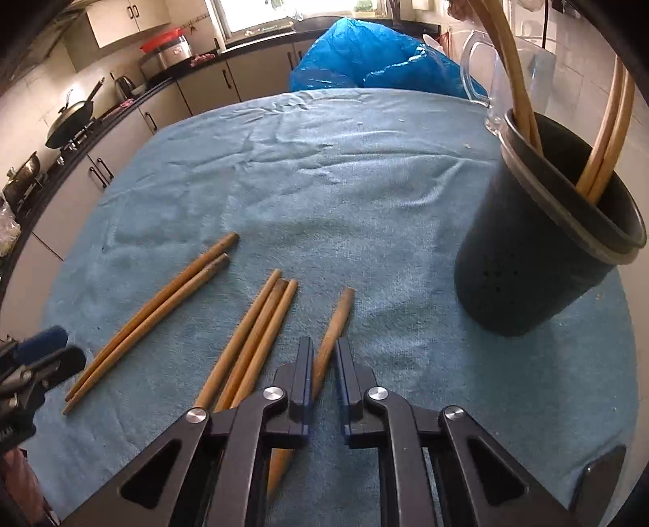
How far from pixel (321, 243) is pixel (323, 472)?
A) 13.7 centimeters
B) 21.4 centimeters
A
What's the depth to the single chopstick near (335, 320)?
A) 8.9 centimeters
B) 13.3 centimeters
C) 5.9 centimeters
B
What's the camera's distance to pixel (508, 133)?
A) 2.8 centimeters
B) 13.3 centimeters
C) 1.3 centimeters
D) 6.1 centimeters
D
Does pixel (375, 309) lie beyond 7 centimeters of the camera?
A) No
B) Yes
B
What's the camera's distance to pixel (320, 131)?
A) 24.0 centimeters
B) 33.6 centimeters
C) 47.1 centimeters
D) 65.9 centimeters
A
Would you say pixel (321, 243) is behind pixel (323, 472), depth-wise, from the camera's view?
A) No
B) Yes
B
